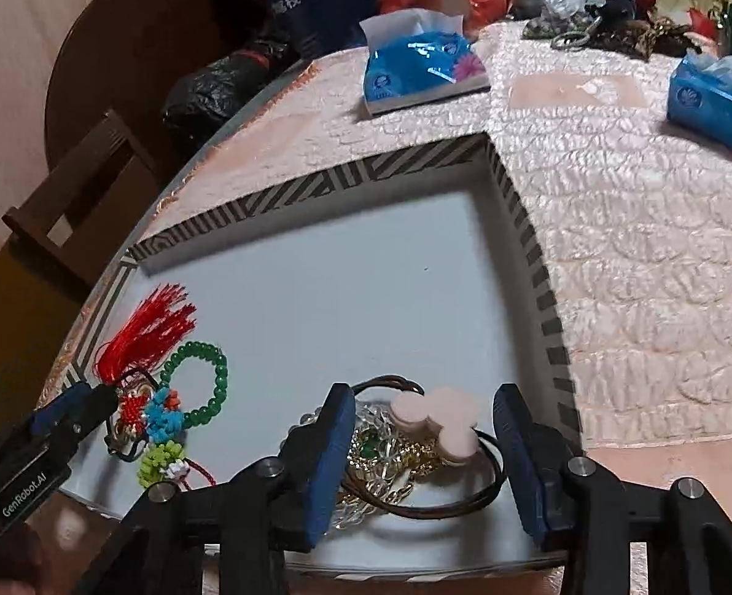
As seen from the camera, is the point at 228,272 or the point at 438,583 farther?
the point at 228,272

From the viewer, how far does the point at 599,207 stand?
0.191 m

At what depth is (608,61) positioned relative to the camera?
32.5cm

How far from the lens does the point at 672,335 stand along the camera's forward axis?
0.129m

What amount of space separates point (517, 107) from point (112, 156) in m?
0.878

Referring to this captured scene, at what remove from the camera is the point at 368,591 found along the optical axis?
11.5 centimetres

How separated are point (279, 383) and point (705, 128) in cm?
35.8

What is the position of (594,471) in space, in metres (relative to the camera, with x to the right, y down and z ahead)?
(0.049, 0.039, 0.066)

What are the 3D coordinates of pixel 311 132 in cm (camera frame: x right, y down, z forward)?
(-6.7, -18.9, 40.7)

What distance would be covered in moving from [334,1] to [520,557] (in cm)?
87.3

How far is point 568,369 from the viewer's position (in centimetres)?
10.7

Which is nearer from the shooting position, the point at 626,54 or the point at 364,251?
the point at 364,251

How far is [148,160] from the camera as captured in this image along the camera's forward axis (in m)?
0.806

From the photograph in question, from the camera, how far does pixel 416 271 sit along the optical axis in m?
0.207

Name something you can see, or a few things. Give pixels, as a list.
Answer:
- disc necklace (441, 419)

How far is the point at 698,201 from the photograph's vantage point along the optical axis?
16.4cm

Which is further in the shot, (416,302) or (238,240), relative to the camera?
(238,240)

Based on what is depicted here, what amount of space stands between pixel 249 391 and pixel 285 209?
0.136m
